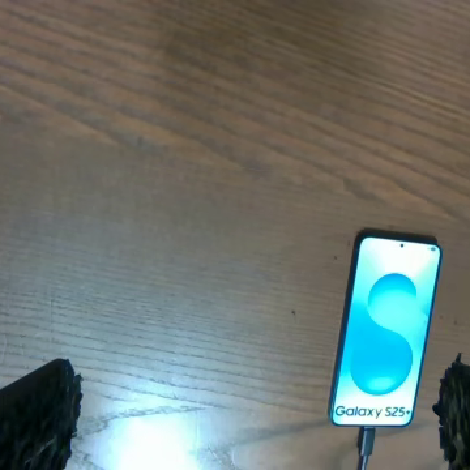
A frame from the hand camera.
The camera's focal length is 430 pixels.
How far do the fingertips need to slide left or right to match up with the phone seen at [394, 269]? 10.4 cm to the right.
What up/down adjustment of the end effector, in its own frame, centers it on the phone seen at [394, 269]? 10.0 cm down.
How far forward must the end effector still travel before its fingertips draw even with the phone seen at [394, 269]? 21.9 cm.
